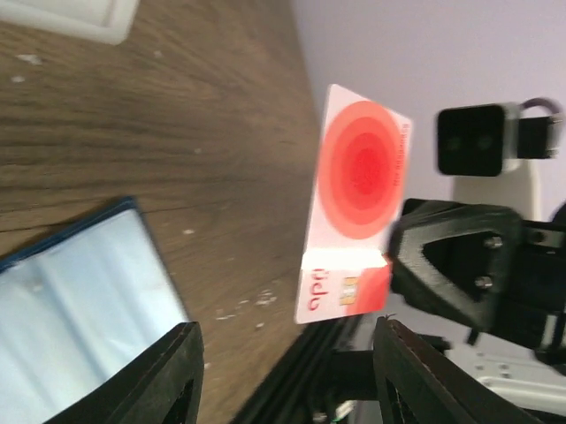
How far would the fingers have to move in a straight line to touch the red-and-white card?
6.1cm
